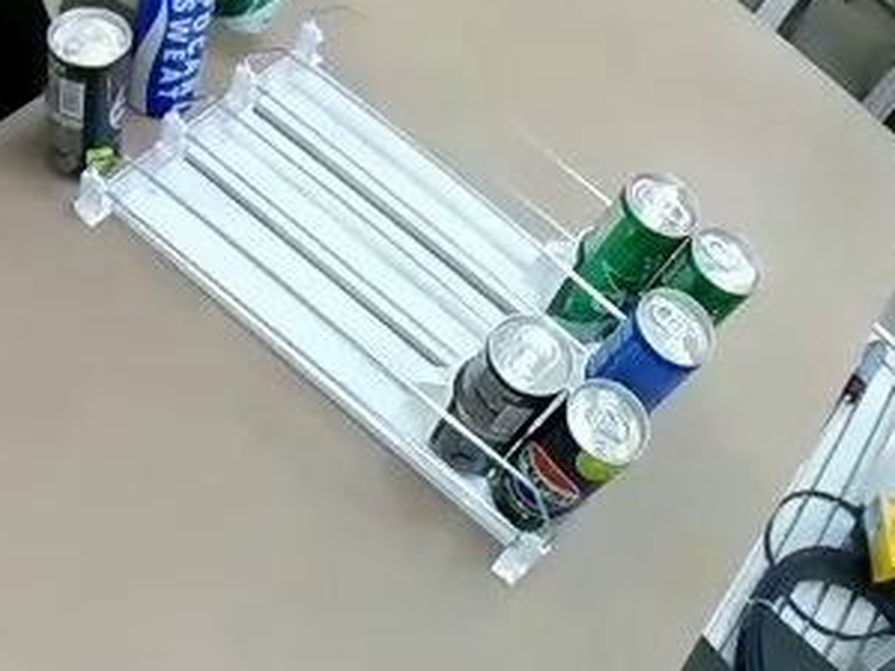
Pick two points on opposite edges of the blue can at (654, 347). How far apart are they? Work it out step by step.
Physical span ≈ 4.9 cm
Edges: (624, 322), (688, 376)
Apparent span = sqrt((688 - 624)^2 + (376 - 322)^2) = 84 px
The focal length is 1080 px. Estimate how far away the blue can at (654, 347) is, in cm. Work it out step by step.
Depth = focal length * physical span / apparent span = 1080 * 4.9 / 84 = 63.0 cm
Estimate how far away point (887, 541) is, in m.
0.889
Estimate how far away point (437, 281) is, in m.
0.745
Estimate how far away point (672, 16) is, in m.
0.974
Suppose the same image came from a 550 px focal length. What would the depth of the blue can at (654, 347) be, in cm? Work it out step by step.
Depth = focal length * physical span / apparent span = 550 * 4.9 / 84 = 32.1 cm
